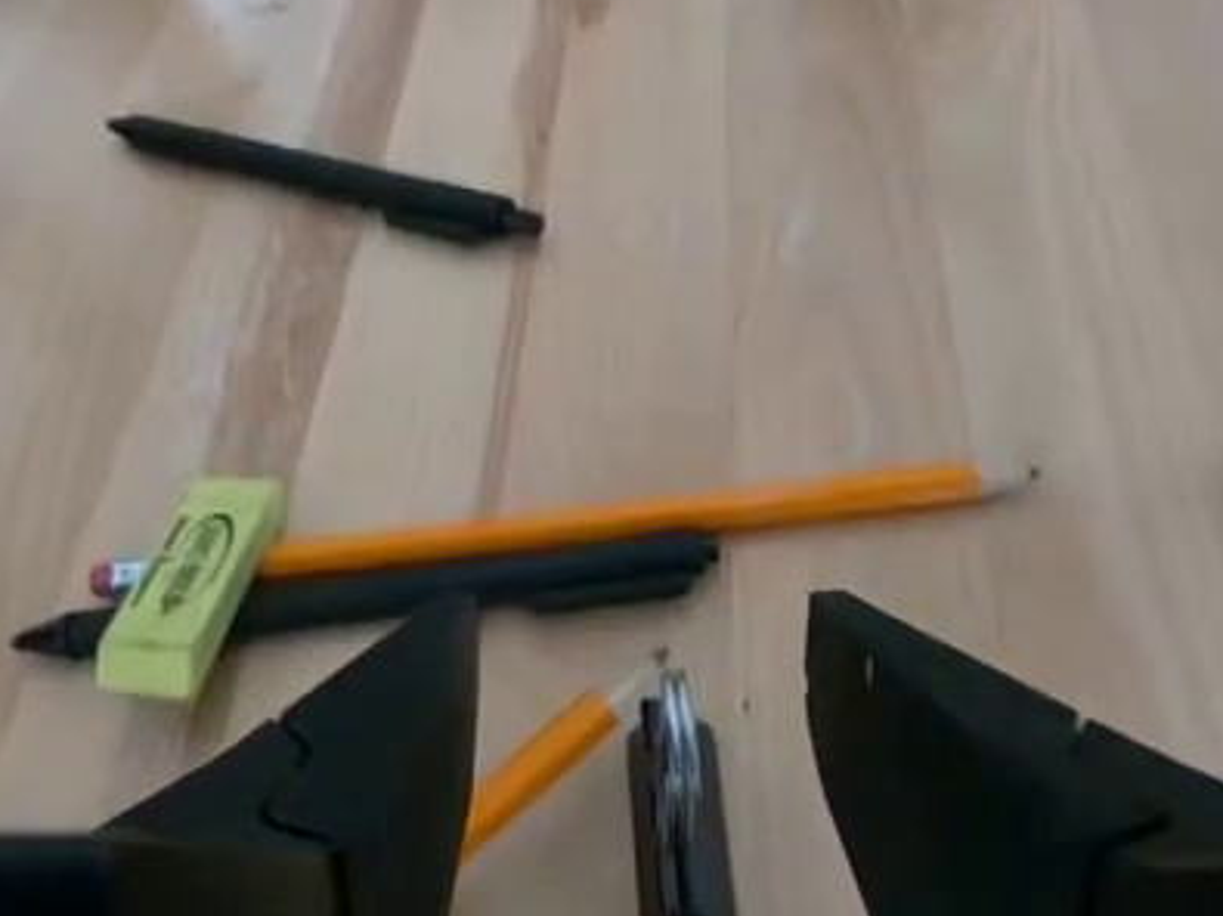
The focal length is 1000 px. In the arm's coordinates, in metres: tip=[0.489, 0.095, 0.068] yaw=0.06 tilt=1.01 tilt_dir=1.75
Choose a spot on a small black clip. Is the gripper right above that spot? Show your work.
Small black clip: at (676, 799)
Going straight down, the gripper lands at: (673, 801)
Offset right in the picture ≈ 0.000 m
Offset up in the picture ≈ 0.000 m
Picture right, in the arm's axes = (cos(yaw), sin(yaw)) = (cos(0.06), sin(0.06)) = (0.998, 0.060)
Picture up, in the arm's axes = (-sin(yaw), cos(yaw)) = (-0.060, 0.998)
Move = offset right × picture right + offset up × picture up = 0.000 × (0.998, 0.060) + 0.000 × (-0.060, 0.998) = (0.000, 0.000) m
Goal = tip + move = (0.489, 0.095) + (0.000, 0.000) = (0.489, 0.095) m
Length of the move = √(0.000² + 0.000²) = 0.000 m
Lined up (within 0.02 m)? 0.000 < 0.02, so yes
